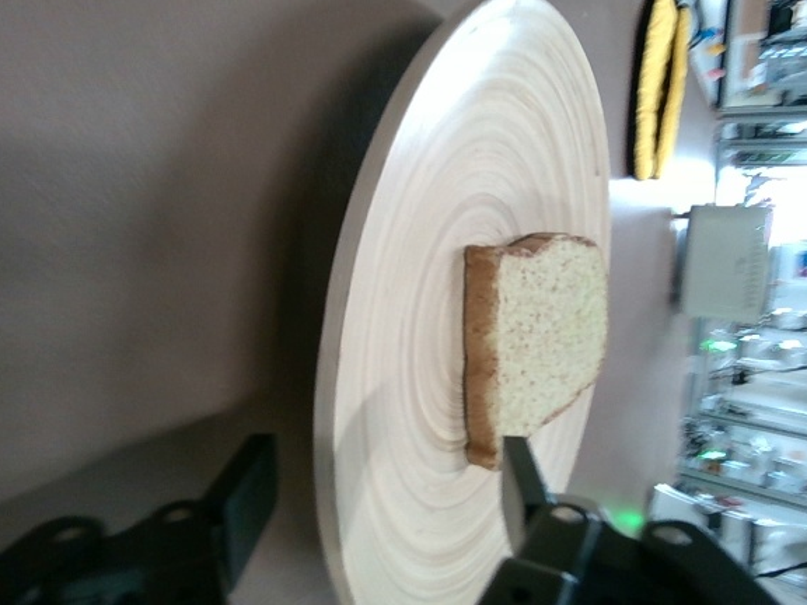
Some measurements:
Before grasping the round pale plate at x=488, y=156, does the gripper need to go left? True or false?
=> false
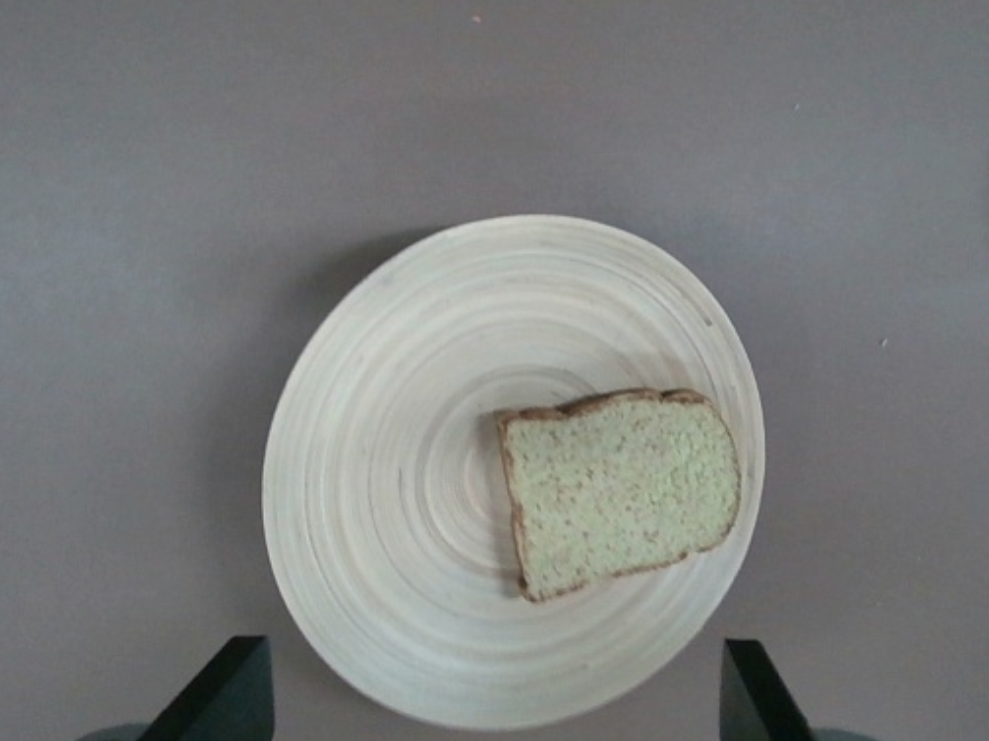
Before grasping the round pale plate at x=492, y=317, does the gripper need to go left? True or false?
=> true
